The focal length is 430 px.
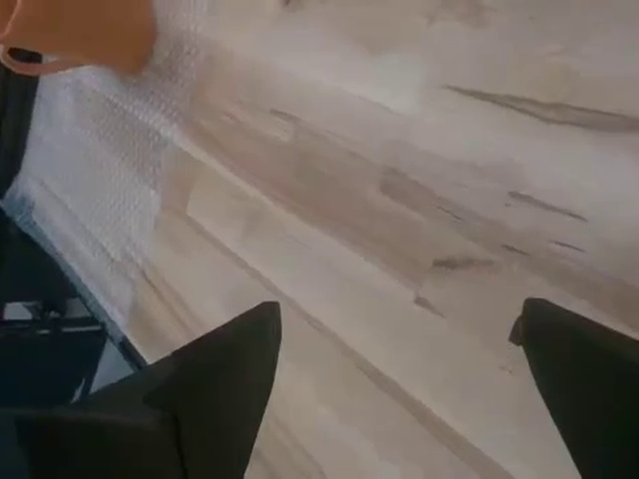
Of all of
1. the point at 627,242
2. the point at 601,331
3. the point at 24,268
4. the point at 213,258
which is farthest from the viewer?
the point at 24,268

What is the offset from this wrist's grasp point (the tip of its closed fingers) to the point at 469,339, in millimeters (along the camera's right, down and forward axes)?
(54, 31, 100)

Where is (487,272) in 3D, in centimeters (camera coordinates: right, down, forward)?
(8.1, 1.6, 20.2)

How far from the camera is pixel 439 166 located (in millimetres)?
219

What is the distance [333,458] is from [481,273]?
0.147 metres

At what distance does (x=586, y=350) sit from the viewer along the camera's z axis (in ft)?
0.249

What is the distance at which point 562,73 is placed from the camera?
0.598ft

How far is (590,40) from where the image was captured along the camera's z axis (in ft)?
0.574

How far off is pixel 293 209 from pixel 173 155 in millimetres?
145

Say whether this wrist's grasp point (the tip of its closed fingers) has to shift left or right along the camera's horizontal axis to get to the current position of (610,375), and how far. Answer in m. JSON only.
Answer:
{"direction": "right", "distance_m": 0.030}

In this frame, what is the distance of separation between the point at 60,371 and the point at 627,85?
2.077 metres

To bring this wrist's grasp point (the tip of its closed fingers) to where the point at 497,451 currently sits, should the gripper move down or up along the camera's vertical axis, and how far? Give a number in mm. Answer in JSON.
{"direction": "down", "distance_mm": 82}

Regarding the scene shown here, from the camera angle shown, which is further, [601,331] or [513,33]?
[513,33]

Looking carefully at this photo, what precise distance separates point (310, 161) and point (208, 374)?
21.9 cm

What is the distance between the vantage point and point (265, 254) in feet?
0.983

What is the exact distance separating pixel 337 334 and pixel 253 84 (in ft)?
0.599

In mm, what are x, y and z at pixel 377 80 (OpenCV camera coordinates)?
(33, -91, 244)

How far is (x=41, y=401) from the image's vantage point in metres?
1.801

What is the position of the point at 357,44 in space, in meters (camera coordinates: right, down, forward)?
(0.023, -0.115, 0.254)

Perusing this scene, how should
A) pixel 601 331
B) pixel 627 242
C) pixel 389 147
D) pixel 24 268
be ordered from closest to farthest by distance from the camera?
pixel 601 331, pixel 627 242, pixel 389 147, pixel 24 268

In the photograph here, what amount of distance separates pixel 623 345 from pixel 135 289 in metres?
0.401

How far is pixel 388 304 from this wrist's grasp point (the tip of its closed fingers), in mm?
132

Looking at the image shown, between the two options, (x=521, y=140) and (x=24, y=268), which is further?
(x=24, y=268)

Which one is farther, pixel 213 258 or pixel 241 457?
pixel 213 258

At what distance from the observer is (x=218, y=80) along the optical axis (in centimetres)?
33.4

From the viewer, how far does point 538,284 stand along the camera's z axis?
0.188 metres

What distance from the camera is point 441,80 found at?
0.219 meters
